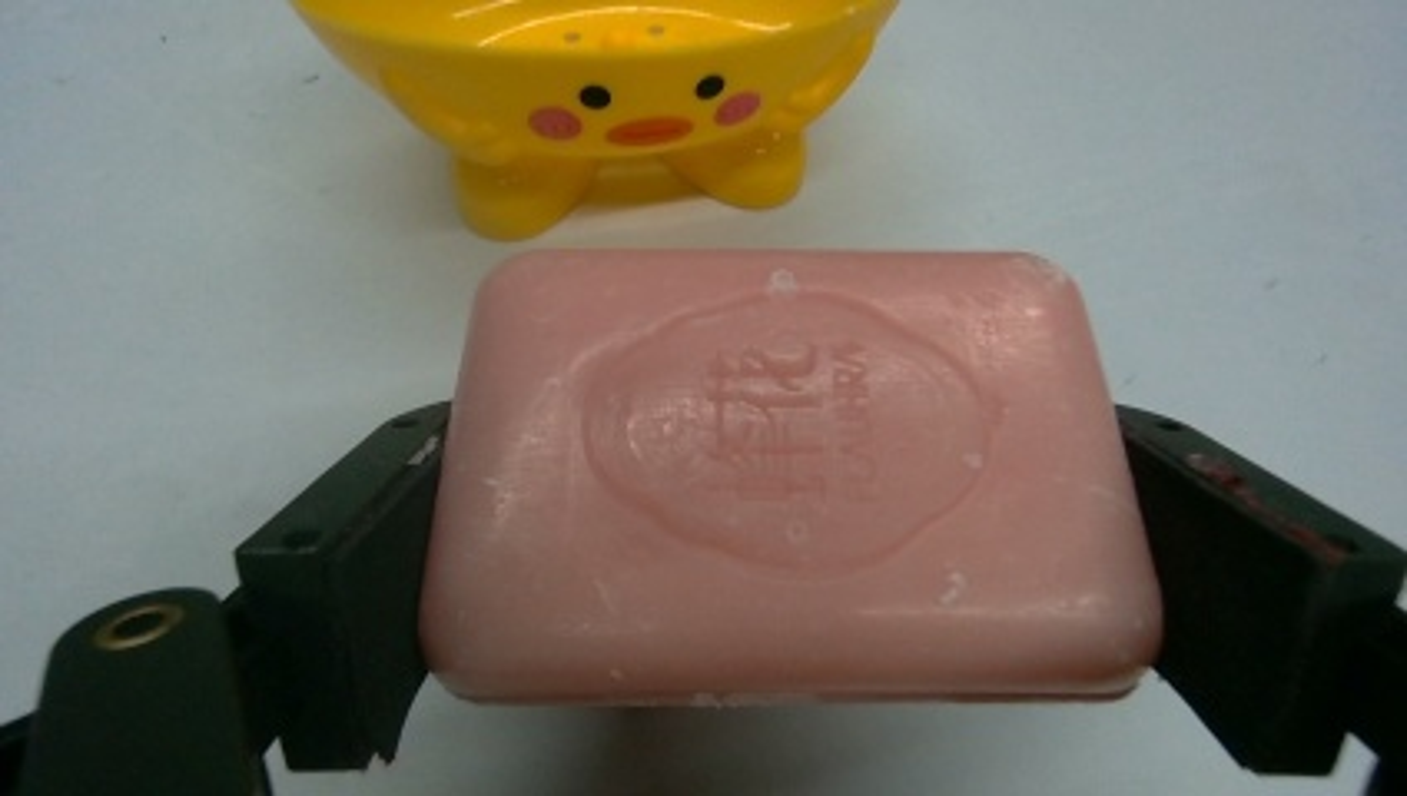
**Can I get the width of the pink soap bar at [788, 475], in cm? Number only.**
4.8

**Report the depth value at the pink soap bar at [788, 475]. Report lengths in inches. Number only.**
2.9

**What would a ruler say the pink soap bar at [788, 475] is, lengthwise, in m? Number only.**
0.072

